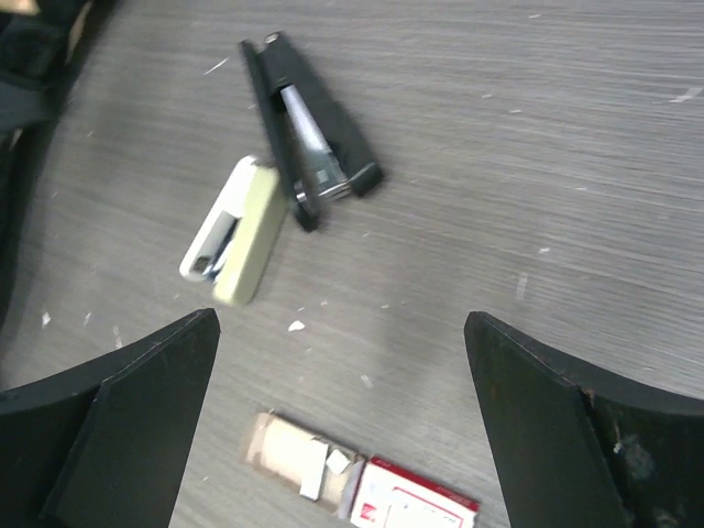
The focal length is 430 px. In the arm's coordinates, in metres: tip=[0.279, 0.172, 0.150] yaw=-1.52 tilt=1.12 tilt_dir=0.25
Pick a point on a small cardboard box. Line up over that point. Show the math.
Small cardboard box: pixel (394, 497)
Going straight down, the gripper lands at: (425, 338)
Gap right in the image ~ -0.022 m
Gap up in the image ~ -0.095 m
Image right, in the arm's axes = (cos(yaw), sin(yaw)) = (cos(-1.52), sin(-1.52)) = (0.051, -0.999)
Image up, in the arm's axes = (-sin(yaw), cos(yaw)) = (0.999, 0.051)
Move = gap right * image right + gap up * image up = -0.022 * (0.051, -0.999) + (-0.095) * (0.999, 0.051) = (-0.096, 0.017) m
Target = tip + move = (0.279, 0.172) + (-0.096, 0.017) = (0.183, 0.189) m
Length of the move = sqrt((-0.096)**2 + 0.017**2) = 0.097 m
Lined up before moving (within 0.02 m)? 0.097 >= 0.02, so no
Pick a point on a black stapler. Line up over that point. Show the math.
Black stapler: pixel (294, 99)
Going straight down, the gripper lands at: (425, 338)
Gap right in the image ~ -0.081 m
Gap up in the image ~ 0.169 m
Image right, in the arm's axes = (cos(yaw), sin(yaw)) = (cos(-1.52), sin(-1.52)) = (0.051, -0.999)
Image up, in the arm's axes = (-sin(yaw), cos(yaw)) = (0.999, 0.051)
Move = gap right * image right + gap up * image up = -0.081 * (0.051, -0.999) + 0.169 * (0.999, 0.051) = (0.165, 0.090) m
Target = tip + move = (0.279, 0.172) + (0.165, 0.090) = (0.444, 0.262) m
Length of the move = sqrt(0.165**2 + 0.090**2) = 0.188 m
Lined up before moving (within 0.02 m)? 0.188 >= 0.02, so no
